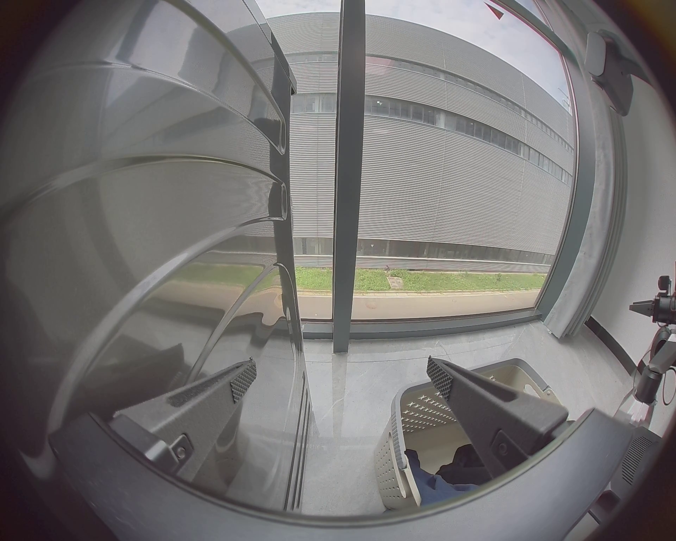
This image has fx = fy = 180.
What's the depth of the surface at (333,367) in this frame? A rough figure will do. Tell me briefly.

From where the picture was taken, the surface at (333,367) is about 70 cm away.

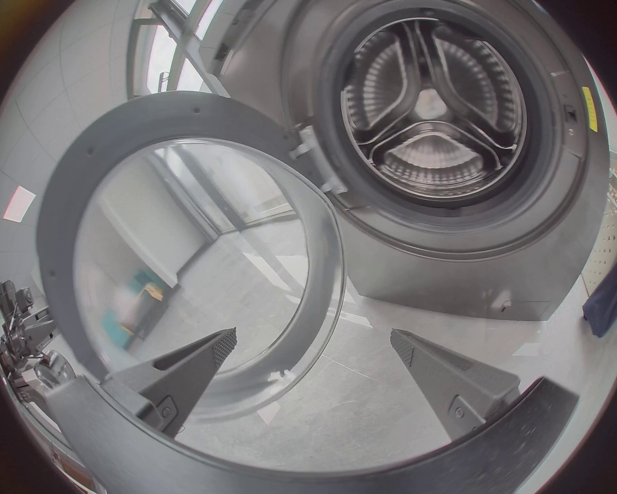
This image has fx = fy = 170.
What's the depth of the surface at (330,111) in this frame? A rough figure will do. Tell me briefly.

From where the picture was taken, the surface at (330,111) is about 20 cm away.

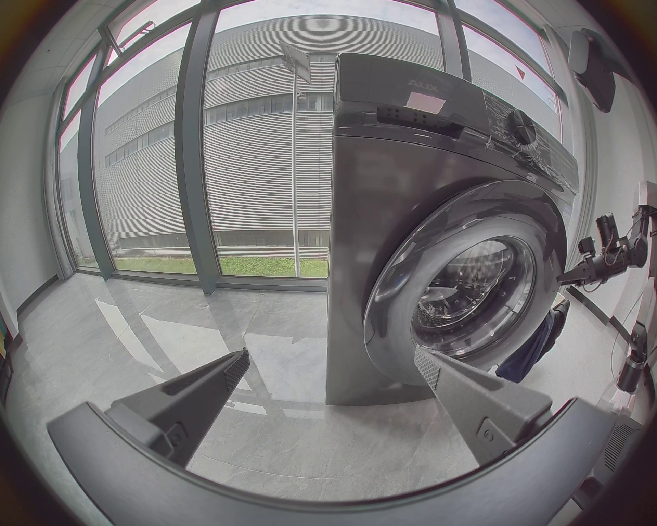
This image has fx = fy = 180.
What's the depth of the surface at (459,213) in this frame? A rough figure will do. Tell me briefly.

From where the picture was taken, the surface at (459,213) is about 19 cm away.

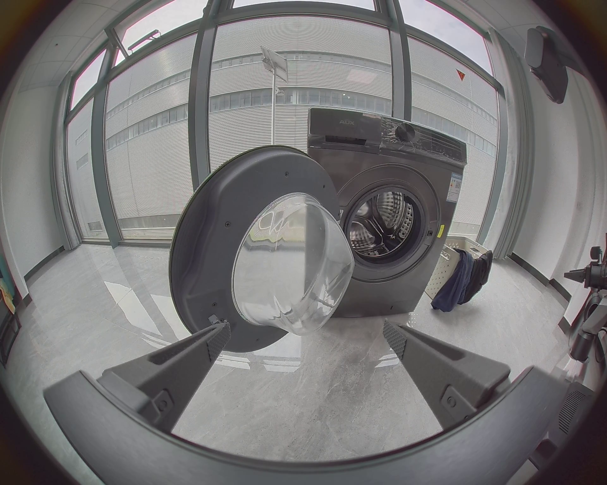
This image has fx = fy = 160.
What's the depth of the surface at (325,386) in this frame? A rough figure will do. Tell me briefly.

From where the picture was taken, the surface at (325,386) is about 46 cm away.

